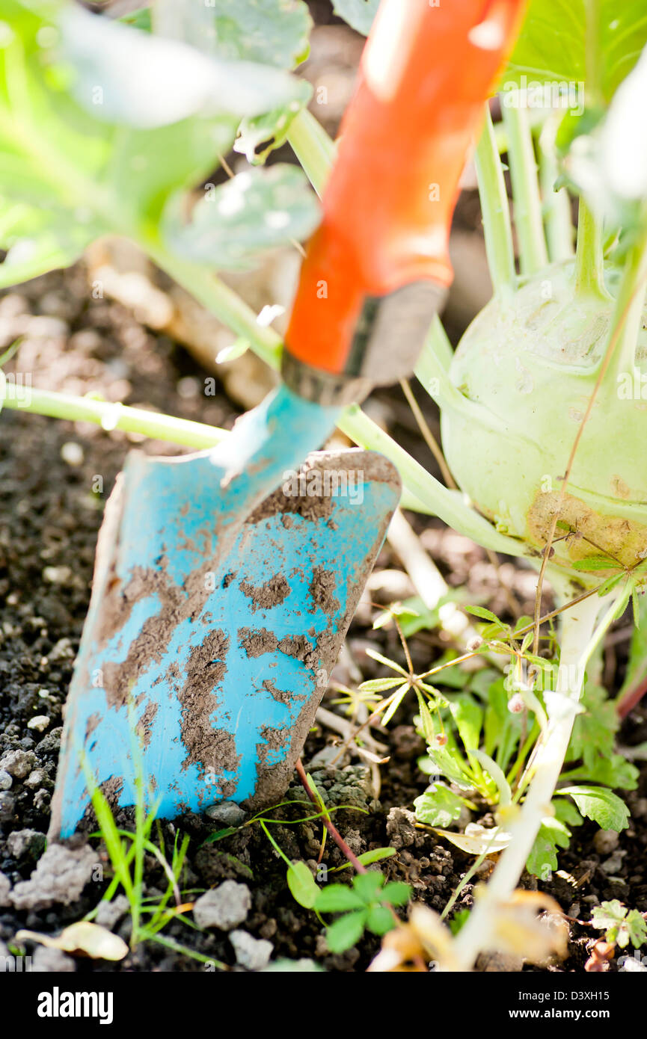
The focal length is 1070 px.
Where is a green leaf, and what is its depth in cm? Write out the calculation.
Pixel: (244, 218)
Opposite edges: (170, 243), (314, 196)
Size in the image = sqrt((314 - 170)^2 + (243 - 196)^2) = 151 px
True size ≈ 5.0 cm
Depth = focal length * true size / size in the image = 1070 * 5.0 / 151 = 35.4 cm
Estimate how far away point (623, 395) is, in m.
0.484
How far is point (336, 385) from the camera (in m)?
0.401
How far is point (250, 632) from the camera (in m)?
0.523
